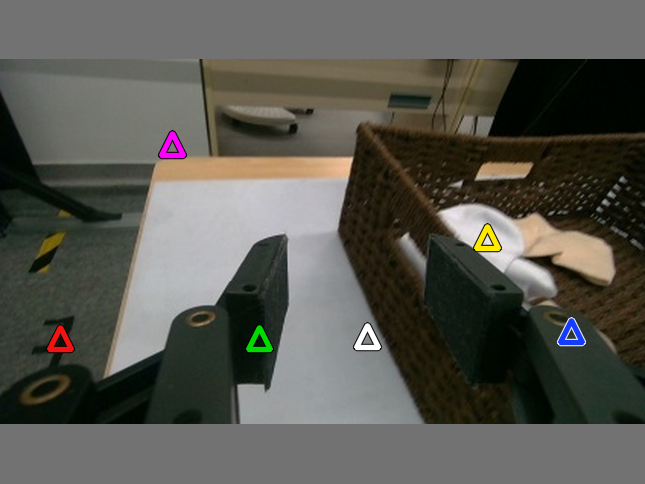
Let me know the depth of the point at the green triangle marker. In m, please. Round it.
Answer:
0.07 metres
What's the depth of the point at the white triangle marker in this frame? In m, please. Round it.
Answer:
0.28 metres
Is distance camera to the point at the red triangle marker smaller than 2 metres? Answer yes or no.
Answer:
yes
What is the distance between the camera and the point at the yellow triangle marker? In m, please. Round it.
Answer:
0.30 metres
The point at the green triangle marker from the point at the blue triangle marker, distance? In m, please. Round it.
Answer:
0.06 metres
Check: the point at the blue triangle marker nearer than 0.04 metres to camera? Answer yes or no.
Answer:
no
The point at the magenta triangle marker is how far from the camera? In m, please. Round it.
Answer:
1.41 metres
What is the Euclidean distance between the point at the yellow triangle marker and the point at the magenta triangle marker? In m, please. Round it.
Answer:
1.43 metres
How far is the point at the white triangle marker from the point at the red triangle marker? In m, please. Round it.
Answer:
0.98 metres
